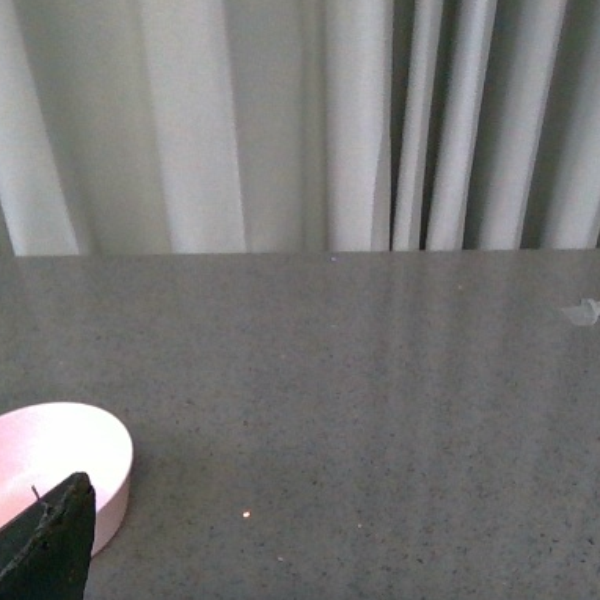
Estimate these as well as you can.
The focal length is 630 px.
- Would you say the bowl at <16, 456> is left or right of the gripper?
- Looks like left.
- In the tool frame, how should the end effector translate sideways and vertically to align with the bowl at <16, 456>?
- Shift 7.8 in left and 7.8 in down.
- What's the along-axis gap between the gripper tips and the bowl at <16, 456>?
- Roughly 9.6 in ahead of the tips.
